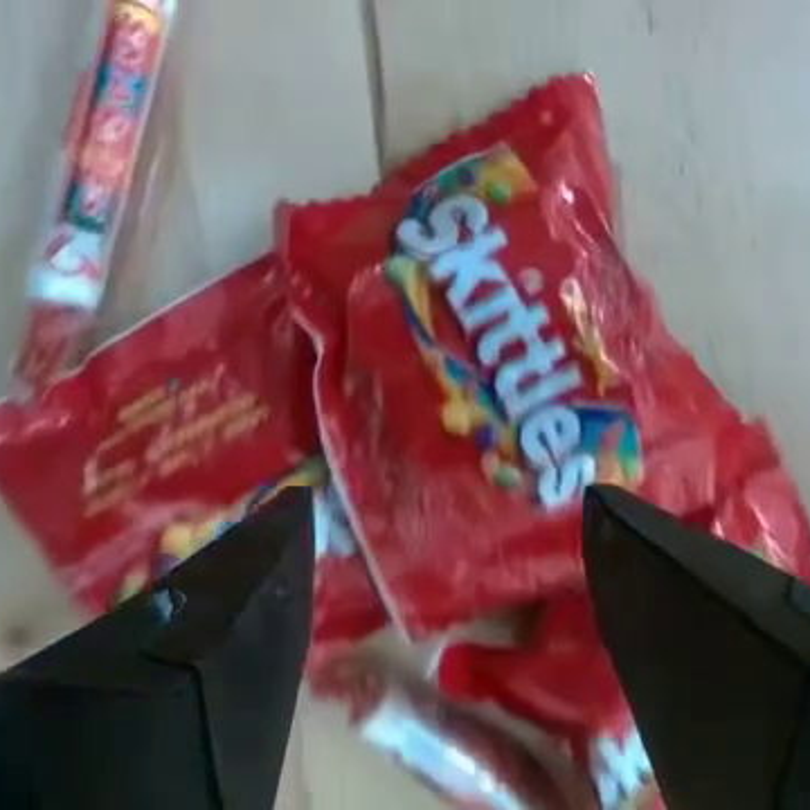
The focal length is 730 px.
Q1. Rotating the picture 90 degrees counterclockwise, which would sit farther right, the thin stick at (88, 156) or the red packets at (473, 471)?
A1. The red packets

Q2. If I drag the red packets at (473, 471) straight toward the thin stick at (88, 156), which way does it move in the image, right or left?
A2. Left

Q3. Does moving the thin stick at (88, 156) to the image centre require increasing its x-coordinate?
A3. Yes

